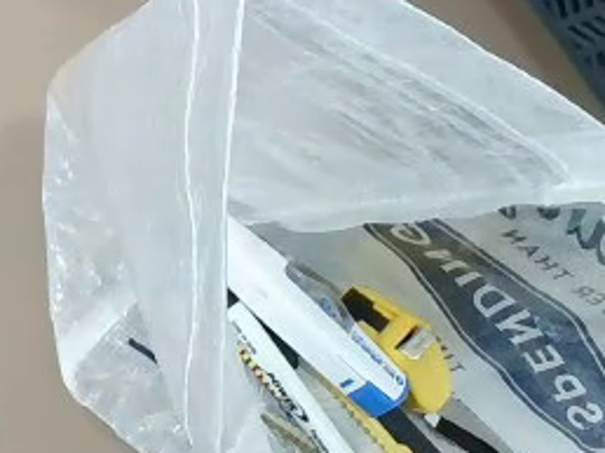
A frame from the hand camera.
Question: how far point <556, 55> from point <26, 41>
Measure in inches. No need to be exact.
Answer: Roughly 10 inches.

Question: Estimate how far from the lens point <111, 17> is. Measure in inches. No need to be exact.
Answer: Roughly 14 inches.

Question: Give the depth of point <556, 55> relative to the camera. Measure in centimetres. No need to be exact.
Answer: Roughly 42 centimetres.

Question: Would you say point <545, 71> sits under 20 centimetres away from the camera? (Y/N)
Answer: N.

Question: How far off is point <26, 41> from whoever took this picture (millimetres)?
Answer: Roughly 352 millimetres.

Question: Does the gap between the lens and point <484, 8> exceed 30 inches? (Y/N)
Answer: N.

